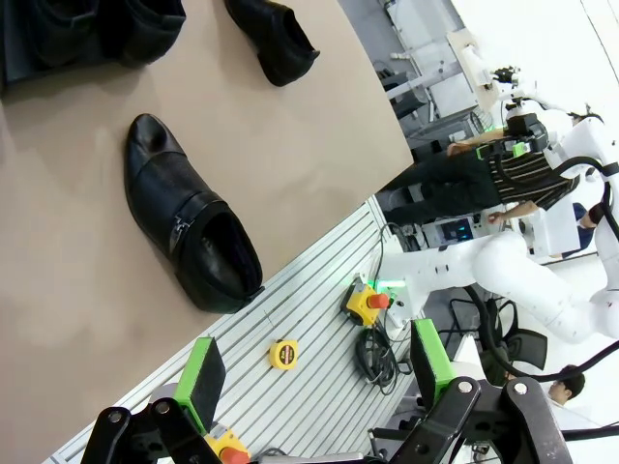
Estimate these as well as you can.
1. how far away is the yellow tape measure at pixel x=282, y=355 from the spot at pixel x=599, y=281
(A) 377 cm
(B) 245 cm
A
2. Next: depth of the spot at pixel x=28, y=123 minus depth of the spot at pixel x=18, y=364.
(A) 4 cm
(B) 10 cm
(C) 3 cm
(D) 7 cm
A
3. Camera-to-yellow tape measure at pixel x=282, y=355 range?
(A) 159 cm
(B) 68 cm
(C) 104 cm
(D) 44 cm
B
4. Who's closer to the camera, the spot at pixel x=599, y=281 or the spot at pixel x=441, y=34?
(A) the spot at pixel x=599, y=281
(B) the spot at pixel x=441, y=34
A
5. How far do you reckon the spot at pixel x=18, y=364 is from the spot at pixel x=443, y=18?
(A) 194 cm
(B) 425 cm
B
